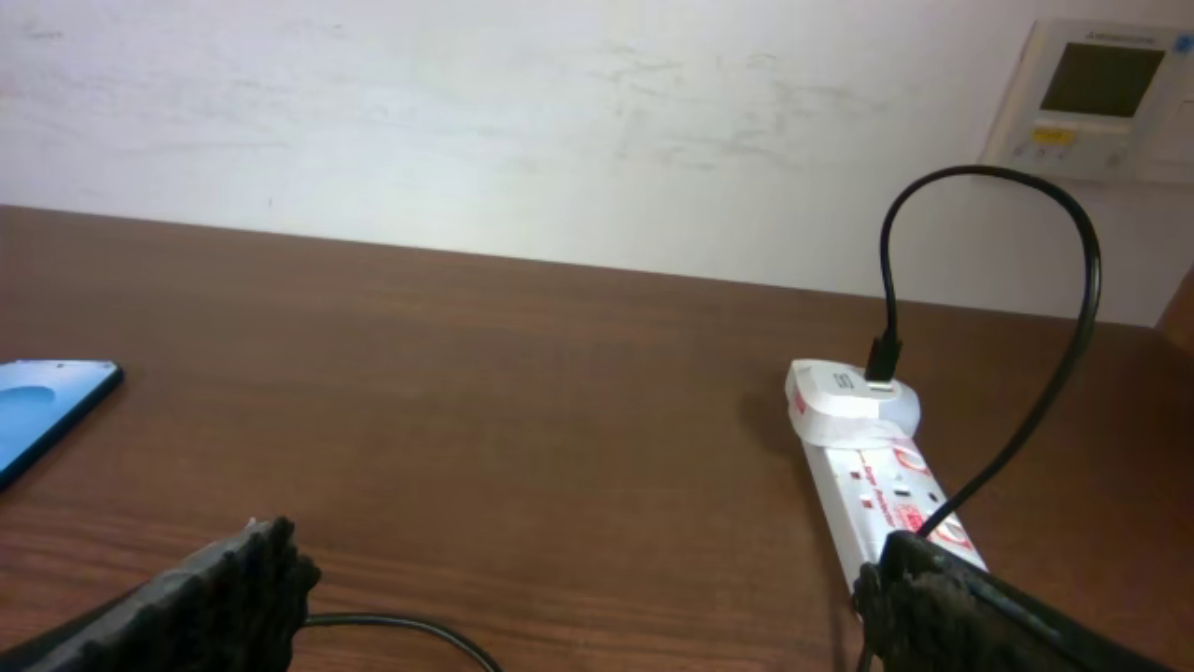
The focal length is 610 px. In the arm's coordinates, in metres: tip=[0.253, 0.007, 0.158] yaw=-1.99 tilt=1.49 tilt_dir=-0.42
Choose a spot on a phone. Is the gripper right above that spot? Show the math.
Phone: at (51, 389)
Where the gripper would land: below the picture
Gap right in the picture: about -0.324 m
Gap up in the picture: about 0.236 m
Picture right, in the arm's axes = (cos(yaw), sin(yaw)) = (cos(-1.99), sin(-1.99)) = (-0.407, -0.913)
Picture up, in the arm's axes = (-sin(yaw), cos(yaw)) = (0.913, -0.407)
Move = gap right * picture right + gap up * picture up = -0.324 * (-0.407, -0.913) + 0.236 * (0.913, -0.407) = (0.347, 0.200) m
Target = tip + move = (0.253, 0.007) + (0.347, 0.200) = (0.600, 0.207) m
Length of the move = sqrt(0.347^2 + 0.200^2) = 0.401 m
Lined up (within 0.02 m)? 0.401 >= 0.02, so no
